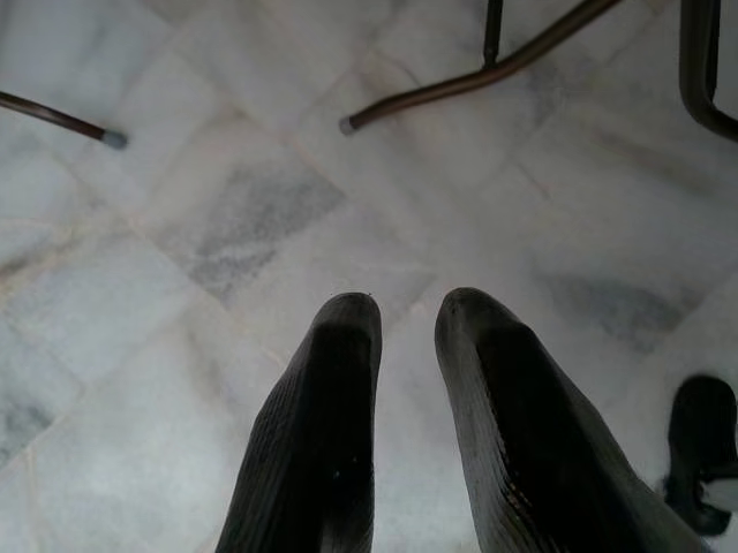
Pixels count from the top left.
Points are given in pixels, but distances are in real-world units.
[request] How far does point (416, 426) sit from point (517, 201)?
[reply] 34.7cm
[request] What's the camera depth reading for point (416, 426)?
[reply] 63.8cm
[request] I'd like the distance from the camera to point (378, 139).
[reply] 70.9cm
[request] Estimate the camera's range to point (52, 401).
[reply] 70.7cm
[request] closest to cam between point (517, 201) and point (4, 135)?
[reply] Point (517, 201)
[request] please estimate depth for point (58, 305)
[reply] 72.7cm
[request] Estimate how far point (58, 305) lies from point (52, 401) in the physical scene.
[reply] 14.6cm
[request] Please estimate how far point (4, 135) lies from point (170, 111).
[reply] 30.4cm
